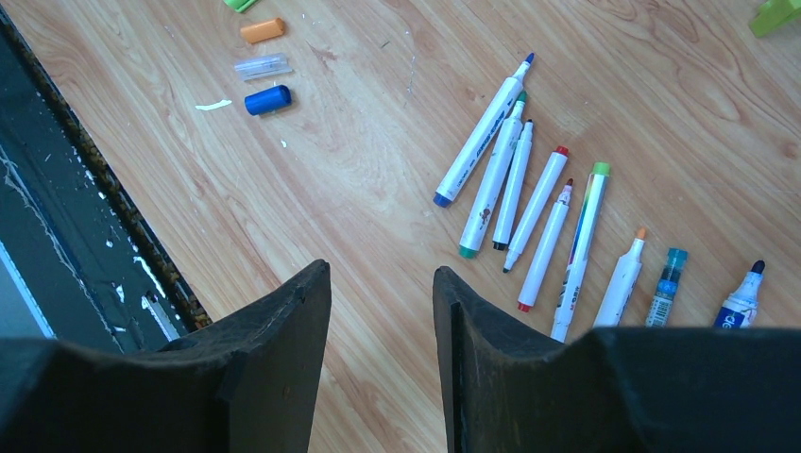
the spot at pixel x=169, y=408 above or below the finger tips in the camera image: below
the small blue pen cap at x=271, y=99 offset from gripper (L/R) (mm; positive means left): 85
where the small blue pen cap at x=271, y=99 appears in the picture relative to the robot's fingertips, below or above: above
